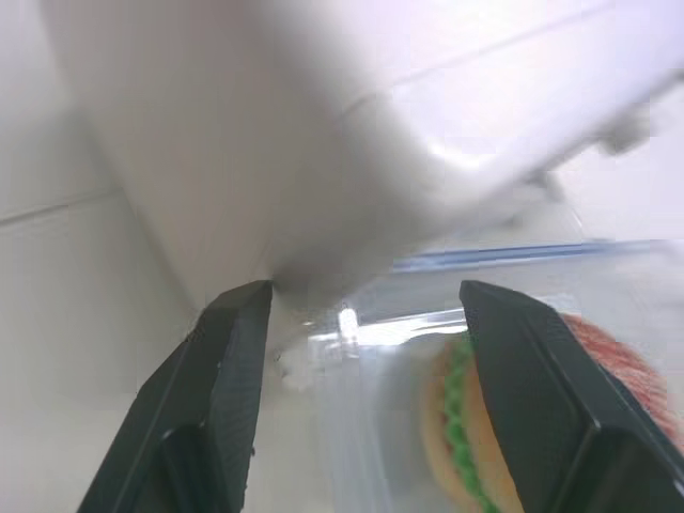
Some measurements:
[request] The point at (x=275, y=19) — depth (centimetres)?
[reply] 6.1 centimetres, roughly.
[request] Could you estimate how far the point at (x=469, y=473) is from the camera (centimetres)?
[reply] I'd say 16.8 centimetres.
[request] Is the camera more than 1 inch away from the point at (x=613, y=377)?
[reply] yes
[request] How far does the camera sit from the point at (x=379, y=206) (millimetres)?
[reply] About 61 millimetres from the camera.
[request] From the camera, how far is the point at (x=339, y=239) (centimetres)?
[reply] I'd say 7.4 centimetres.
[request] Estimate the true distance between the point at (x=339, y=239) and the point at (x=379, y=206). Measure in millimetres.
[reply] Best guess: 15 millimetres.
